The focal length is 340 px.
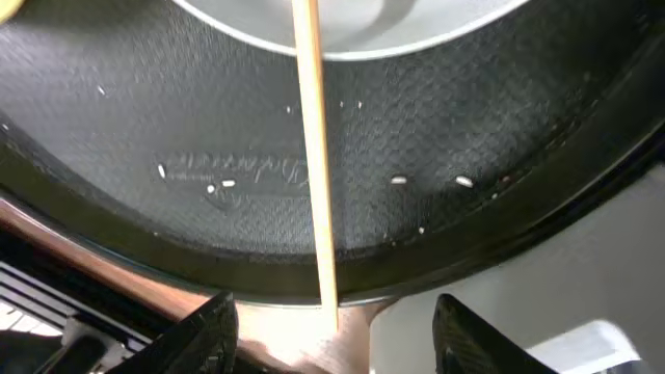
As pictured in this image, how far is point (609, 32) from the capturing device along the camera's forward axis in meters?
0.11

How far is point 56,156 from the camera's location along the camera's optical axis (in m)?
0.19

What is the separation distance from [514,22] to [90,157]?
0.21 metres

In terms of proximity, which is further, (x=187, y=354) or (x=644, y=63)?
(x=644, y=63)

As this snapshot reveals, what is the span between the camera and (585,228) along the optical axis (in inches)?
4.73

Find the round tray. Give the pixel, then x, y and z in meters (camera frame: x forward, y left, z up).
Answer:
(209,124), at (0.160, 0.057, 0.029)

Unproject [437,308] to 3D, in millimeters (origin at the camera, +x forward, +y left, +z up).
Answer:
(88, -28, -32)

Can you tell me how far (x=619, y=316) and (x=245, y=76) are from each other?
0.15m

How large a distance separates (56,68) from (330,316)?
18.1 centimetres

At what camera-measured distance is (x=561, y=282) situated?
117mm

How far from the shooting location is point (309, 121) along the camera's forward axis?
11.9 centimetres

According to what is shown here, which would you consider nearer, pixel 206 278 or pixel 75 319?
pixel 206 278

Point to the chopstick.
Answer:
(317,156)

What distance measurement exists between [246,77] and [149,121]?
0.194ft

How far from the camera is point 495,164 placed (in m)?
0.14

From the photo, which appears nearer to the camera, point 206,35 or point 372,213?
point 206,35

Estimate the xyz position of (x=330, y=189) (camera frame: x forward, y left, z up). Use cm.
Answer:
(16.4, -0.1, -0.2)

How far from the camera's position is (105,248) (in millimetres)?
198

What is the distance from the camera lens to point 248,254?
0.651ft
